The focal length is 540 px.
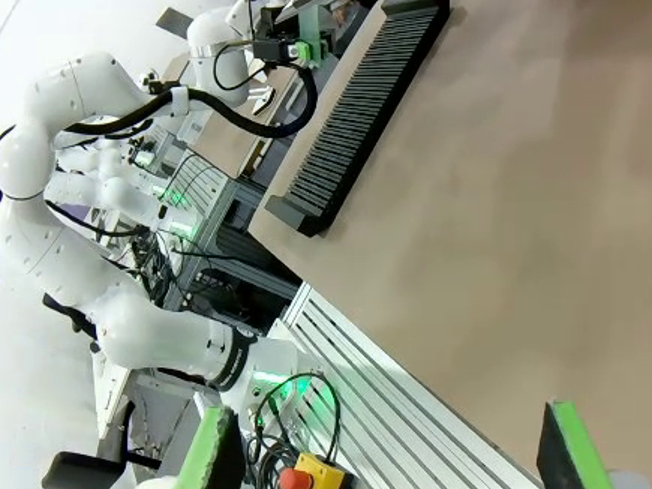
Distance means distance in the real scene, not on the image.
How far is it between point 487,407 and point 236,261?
1.648 m

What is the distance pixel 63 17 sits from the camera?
4037 millimetres

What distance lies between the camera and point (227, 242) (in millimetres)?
2156

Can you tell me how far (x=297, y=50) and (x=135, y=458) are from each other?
2485 millimetres

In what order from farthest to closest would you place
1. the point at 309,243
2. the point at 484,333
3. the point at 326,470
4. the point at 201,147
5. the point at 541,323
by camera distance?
1. the point at 201,147
2. the point at 309,243
3. the point at 326,470
4. the point at 484,333
5. the point at 541,323

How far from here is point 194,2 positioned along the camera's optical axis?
4.384 m

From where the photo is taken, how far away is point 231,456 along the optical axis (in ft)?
0.418

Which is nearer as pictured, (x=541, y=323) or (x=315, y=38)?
(x=541, y=323)

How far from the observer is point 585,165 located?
498 millimetres

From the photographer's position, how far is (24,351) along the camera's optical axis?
13.479ft

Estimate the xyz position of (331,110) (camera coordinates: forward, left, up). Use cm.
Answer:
(105.0, -1.0, 26.6)

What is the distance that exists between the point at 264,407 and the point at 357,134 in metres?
0.543

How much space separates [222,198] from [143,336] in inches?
46.55

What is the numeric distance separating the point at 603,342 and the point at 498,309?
0.426 feet

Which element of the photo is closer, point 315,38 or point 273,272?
point 315,38

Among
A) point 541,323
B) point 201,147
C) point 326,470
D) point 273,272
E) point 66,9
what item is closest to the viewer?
point 541,323

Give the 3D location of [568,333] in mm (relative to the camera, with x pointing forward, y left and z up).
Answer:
(441, -215, -79)

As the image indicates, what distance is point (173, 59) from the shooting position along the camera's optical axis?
14.724ft

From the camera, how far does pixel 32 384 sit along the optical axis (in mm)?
3814

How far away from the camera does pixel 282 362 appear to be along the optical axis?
103.0 centimetres

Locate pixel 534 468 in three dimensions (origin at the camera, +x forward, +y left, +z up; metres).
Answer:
(0.411, -0.176, -0.193)

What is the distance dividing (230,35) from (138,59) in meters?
4.070

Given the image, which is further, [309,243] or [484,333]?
[309,243]
